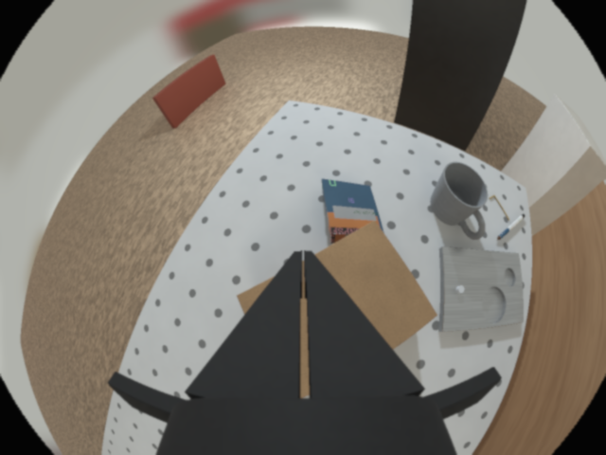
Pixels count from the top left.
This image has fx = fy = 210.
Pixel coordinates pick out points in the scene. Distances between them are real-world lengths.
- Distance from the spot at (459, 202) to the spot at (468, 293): 11.7cm
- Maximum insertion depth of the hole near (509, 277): 0.6cm
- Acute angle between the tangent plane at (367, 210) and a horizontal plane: 24 deg
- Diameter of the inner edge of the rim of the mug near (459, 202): 7.0cm
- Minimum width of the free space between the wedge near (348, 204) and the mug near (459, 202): 8.5cm
